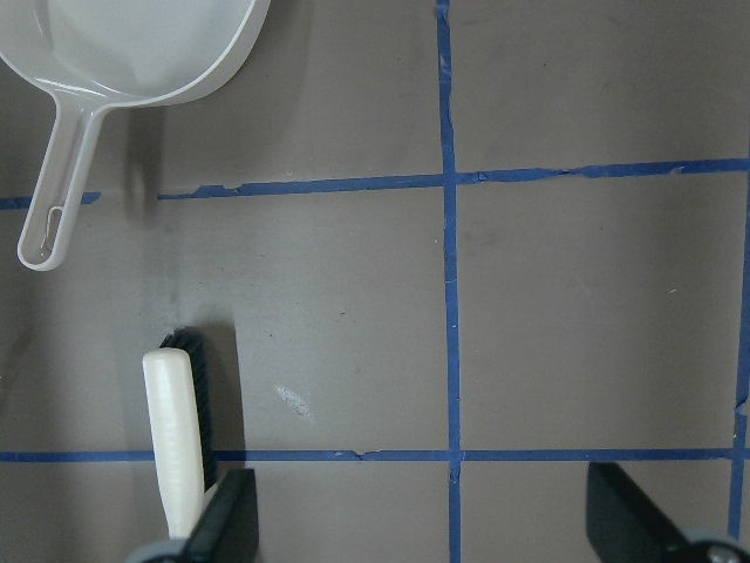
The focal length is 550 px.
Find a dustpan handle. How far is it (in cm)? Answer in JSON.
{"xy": [55, 202], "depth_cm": 40.3}
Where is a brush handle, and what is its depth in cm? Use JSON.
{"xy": [168, 374], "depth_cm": 43.7}
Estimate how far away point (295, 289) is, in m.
0.471
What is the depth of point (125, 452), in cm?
50.8
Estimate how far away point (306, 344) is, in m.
0.478
